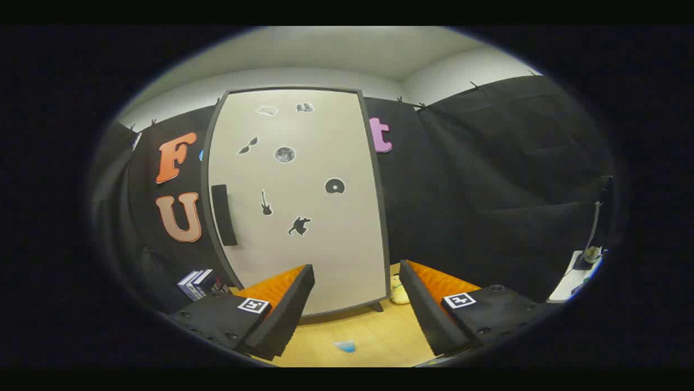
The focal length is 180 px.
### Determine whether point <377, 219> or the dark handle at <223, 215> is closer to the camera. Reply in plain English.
Between point <377, 219> and the dark handle at <223, 215>, the lens is nearest to the dark handle at <223, 215>.

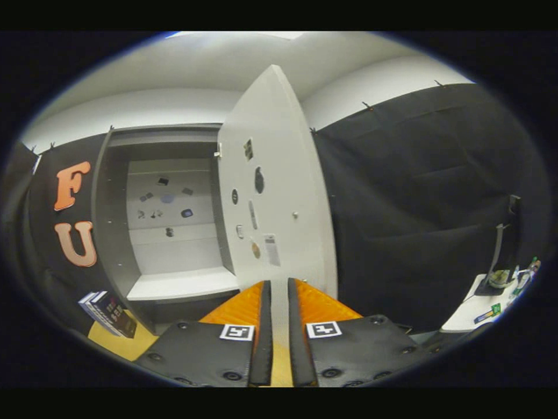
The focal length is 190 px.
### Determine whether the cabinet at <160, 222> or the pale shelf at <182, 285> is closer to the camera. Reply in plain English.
Between the cabinet at <160, 222> and the pale shelf at <182, 285>, the lens is nearest to the pale shelf.

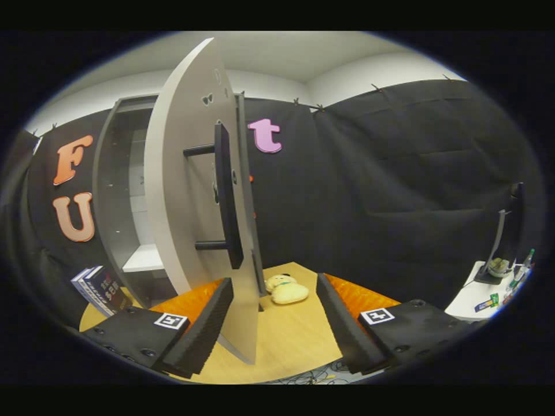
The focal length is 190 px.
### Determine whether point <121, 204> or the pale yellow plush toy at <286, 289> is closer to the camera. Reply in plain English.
Between point <121, 204> and the pale yellow plush toy at <286, 289>, the lens is nearest to point <121, 204>.

